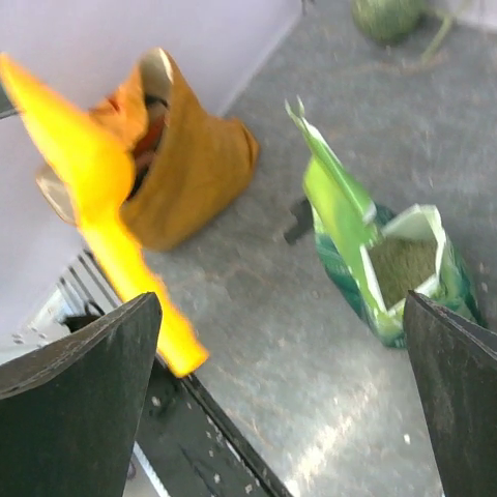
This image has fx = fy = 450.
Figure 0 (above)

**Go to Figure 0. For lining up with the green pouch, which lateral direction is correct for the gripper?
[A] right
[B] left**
A

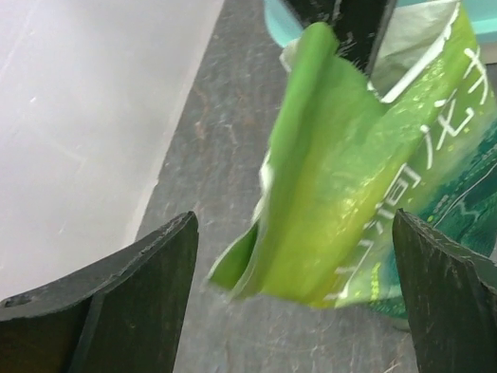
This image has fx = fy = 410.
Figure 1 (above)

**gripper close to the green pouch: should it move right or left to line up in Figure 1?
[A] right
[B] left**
A

